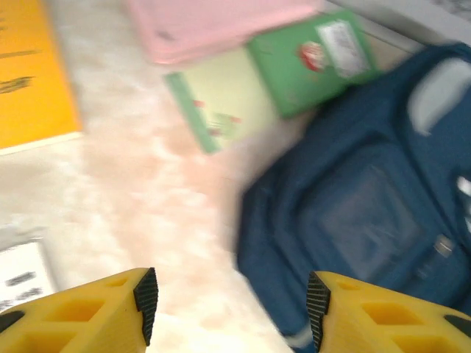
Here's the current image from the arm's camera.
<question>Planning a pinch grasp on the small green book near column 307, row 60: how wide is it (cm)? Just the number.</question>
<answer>9.1</answer>
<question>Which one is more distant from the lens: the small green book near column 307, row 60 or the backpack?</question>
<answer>small green book</answer>
